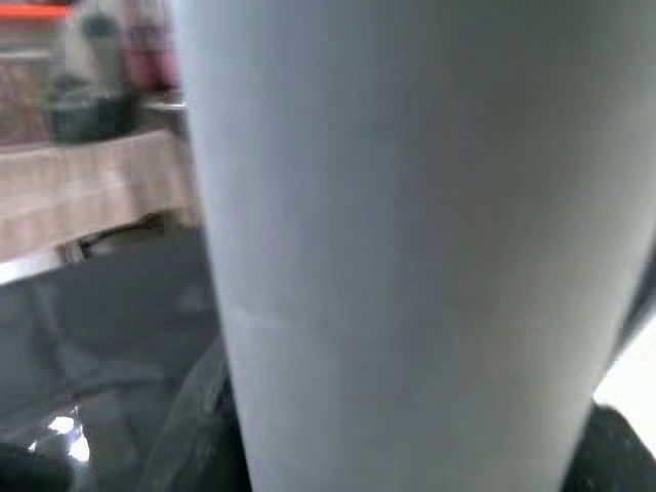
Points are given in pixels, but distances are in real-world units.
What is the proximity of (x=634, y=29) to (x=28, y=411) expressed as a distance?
11.78 inches

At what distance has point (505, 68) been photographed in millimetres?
39

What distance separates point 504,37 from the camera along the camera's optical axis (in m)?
0.04

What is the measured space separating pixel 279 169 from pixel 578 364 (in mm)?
46

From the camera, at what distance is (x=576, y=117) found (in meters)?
0.04

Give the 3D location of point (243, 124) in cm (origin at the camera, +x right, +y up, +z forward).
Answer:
(-1.0, 1.4, 4.8)

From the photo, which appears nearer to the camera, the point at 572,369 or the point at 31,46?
the point at 572,369

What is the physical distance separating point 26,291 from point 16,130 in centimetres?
66.5

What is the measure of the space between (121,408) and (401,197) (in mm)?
243

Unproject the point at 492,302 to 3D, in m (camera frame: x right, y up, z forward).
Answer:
(0.019, -0.007, 0.047)

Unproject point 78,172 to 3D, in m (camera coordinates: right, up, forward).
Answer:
(-0.541, 0.153, 0.905)

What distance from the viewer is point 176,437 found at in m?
0.06

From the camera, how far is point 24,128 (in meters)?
0.83

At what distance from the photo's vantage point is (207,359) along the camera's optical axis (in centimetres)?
8.2

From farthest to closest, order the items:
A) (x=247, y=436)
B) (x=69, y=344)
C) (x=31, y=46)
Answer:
(x=31, y=46)
(x=69, y=344)
(x=247, y=436)

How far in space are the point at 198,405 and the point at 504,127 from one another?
5.7cm

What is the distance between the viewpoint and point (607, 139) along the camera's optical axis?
42 mm

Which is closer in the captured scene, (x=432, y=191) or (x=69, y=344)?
(x=432, y=191)

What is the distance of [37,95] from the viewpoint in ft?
2.73

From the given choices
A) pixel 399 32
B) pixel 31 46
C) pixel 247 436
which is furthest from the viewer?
pixel 31 46

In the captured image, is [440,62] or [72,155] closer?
[440,62]

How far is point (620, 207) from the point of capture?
0.149ft
